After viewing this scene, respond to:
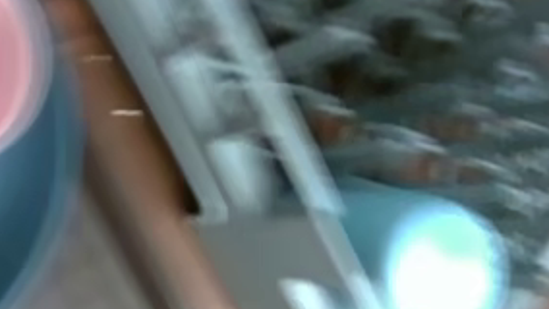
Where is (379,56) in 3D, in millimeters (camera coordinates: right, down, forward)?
(60, -57, 393)

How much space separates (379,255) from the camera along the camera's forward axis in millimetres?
269

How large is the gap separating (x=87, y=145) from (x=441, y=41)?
0.242 meters

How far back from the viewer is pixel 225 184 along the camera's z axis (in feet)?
0.911

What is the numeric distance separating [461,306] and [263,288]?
8.5 cm

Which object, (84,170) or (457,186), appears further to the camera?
(457,186)

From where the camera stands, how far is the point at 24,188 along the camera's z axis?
243 millimetres

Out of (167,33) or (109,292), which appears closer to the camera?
(167,33)

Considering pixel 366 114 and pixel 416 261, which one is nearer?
pixel 416 261

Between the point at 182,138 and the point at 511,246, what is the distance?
221 millimetres

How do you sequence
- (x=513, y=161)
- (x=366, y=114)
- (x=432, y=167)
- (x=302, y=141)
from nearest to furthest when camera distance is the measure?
(x=302, y=141) → (x=366, y=114) → (x=432, y=167) → (x=513, y=161)

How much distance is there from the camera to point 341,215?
293 mm

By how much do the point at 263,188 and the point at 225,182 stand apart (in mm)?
17

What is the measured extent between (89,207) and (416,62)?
0.739 ft

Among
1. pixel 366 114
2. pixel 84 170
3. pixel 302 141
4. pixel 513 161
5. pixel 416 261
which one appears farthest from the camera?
pixel 513 161

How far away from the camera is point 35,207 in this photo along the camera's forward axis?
237mm

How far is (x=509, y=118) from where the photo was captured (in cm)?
44.0

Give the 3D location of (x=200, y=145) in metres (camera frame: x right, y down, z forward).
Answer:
(-0.034, -0.004, 0.277)

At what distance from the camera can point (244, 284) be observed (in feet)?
1.018

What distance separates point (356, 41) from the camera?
1.254 feet

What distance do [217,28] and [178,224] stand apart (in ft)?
0.412

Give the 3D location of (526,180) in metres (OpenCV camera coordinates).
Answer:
(0.162, 0.018, 0.450)

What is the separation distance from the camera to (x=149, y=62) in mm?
270
